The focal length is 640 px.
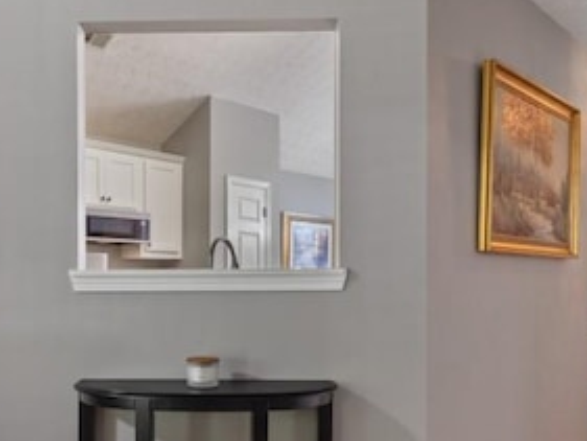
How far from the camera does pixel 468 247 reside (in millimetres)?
2428

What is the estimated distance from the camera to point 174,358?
2.09 m

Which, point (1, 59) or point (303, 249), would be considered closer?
point (1, 59)

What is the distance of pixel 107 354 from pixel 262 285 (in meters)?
0.57

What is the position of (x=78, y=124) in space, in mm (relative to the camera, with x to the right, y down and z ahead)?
(-721, -314, 2158)

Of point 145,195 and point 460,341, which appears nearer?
point 460,341

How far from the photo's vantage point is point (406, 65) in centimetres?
223

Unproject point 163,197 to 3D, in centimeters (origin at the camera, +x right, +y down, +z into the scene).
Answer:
(-79, -13, 389)

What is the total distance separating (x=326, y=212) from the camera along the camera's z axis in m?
4.04

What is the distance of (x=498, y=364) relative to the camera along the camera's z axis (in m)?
2.55

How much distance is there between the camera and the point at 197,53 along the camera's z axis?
11.6 ft

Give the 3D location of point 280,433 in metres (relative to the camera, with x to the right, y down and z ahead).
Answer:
(-0.04, 0.71, 2.08)

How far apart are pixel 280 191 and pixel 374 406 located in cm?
218

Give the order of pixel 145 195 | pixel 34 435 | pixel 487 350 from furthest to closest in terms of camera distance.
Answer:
1. pixel 145 195
2. pixel 487 350
3. pixel 34 435

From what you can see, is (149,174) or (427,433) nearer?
(427,433)

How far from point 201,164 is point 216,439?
2.20 metres

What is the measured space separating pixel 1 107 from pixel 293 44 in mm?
1872

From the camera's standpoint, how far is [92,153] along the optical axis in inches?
142

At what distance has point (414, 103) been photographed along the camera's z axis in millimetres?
2216

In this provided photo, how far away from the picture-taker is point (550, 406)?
292cm

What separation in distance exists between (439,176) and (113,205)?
79.9 inches

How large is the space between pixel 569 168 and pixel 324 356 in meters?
1.72

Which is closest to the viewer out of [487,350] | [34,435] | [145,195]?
[34,435]
